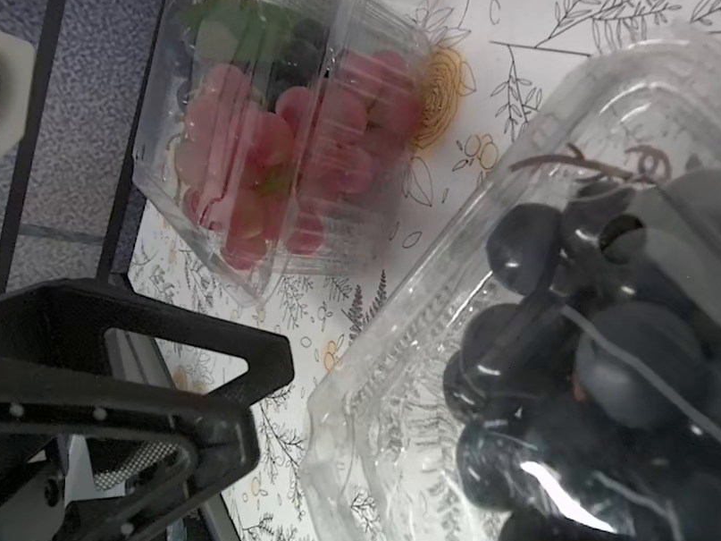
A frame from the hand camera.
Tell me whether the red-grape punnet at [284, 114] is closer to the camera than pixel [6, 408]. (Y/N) N
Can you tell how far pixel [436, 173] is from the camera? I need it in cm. 24.6 cm
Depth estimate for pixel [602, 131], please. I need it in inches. 7.2 in
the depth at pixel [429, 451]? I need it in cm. 22.9 cm
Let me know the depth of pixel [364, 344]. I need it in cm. 27.0 cm
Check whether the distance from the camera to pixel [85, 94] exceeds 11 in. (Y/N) Y
